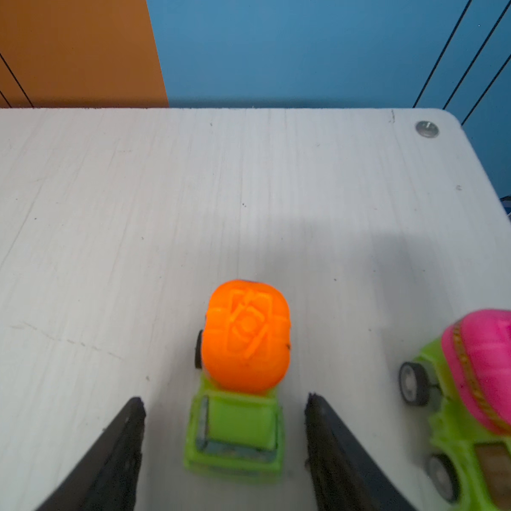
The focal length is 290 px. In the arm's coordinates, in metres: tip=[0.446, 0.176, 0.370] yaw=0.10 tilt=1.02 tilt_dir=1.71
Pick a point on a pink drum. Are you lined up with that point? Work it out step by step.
Pink drum: pixel (508, 398)
Spot straight below the gripper: (222, 411)
Gap right in the picture ≈ 0.070 m
Gap up in the picture ≈ 0.001 m
Picture right, in the arm's axes = (cos(yaw), sin(yaw)) = (cos(0.10), sin(0.10)) = (0.995, 0.100)
Picture up, in the arm's axes = (-sin(yaw), cos(yaw)) = (-0.100, 0.995)
Move = gap right * picture right + gap up * picture up = 0.070 * (0.995, 0.100) + 0.001 * (-0.100, 0.995) = (0.070, 0.008) m
Goal = tip + move = (0.446, 0.176) + (0.070, 0.008) = (0.516, 0.184) m
Distance to move = sqrt(0.070^2 + 0.008^2) = 0.070 m
Lined up (within 0.02 m)? 0.070 >= 0.02, so no
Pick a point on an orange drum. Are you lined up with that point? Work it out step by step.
Orange drum: pixel (242, 367)
Spot straight below the gripper: (222, 411)
Gap right in the picture ≈ 0.007 m
Gap up in the picture ≈ 0.008 m
Picture right, in the arm's axes = (cos(yaw), sin(yaw)) = (cos(0.10), sin(0.10)) = (0.995, 0.100)
Picture up, in the arm's axes = (-sin(yaw), cos(yaw)) = (-0.100, 0.995)
Move = gap right * picture right + gap up * picture up = 0.007 * (0.995, 0.100) + 0.008 * (-0.100, 0.995) = (0.006, 0.009) m
Goal = tip + move = (0.446, 0.176) + (0.006, 0.009) = (0.452, 0.185) m
Distance to move = sqrt(0.006^2 + 0.009^2) = 0.011 m
Lined up (within 0.02 m)? 0.011 < 0.02, so yes
